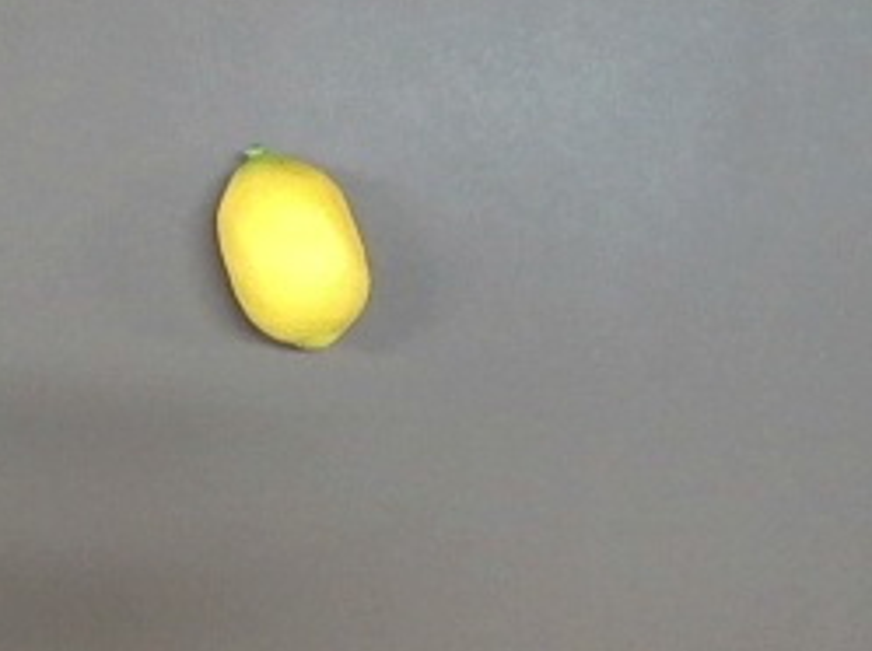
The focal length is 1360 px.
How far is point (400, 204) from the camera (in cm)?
63.1
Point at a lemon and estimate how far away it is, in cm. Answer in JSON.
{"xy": [295, 257], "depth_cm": 57.1}
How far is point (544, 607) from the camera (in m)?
0.658
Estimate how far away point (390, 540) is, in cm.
65.4
